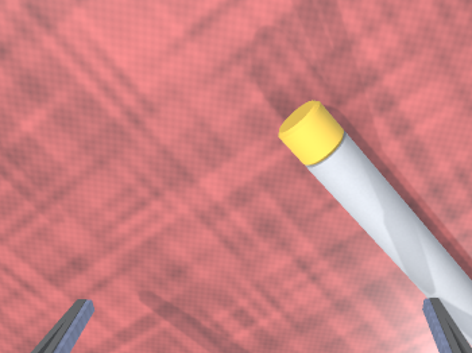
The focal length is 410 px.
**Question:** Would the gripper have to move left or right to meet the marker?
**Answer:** right

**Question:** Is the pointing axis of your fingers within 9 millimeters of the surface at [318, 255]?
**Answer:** nope

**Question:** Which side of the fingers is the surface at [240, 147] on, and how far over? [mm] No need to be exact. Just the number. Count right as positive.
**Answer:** -4

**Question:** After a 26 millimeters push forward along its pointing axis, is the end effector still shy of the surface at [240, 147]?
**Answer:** nope

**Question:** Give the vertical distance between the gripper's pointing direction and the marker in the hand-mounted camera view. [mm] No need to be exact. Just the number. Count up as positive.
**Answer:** 26

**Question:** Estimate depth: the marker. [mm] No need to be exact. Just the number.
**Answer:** 106

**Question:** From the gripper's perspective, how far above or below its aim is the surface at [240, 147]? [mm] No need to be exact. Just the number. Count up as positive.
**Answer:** 42

